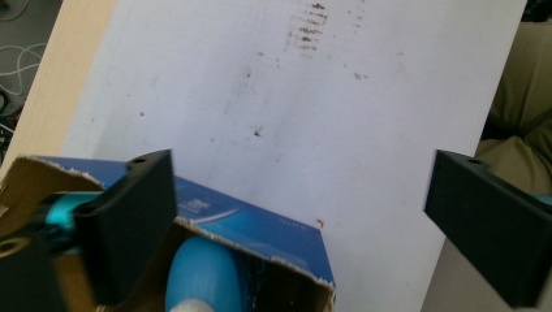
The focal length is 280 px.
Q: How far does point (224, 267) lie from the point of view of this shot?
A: 18.9 cm
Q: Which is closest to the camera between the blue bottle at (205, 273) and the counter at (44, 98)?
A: the blue bottle
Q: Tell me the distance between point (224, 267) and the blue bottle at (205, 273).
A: 1.3 cm
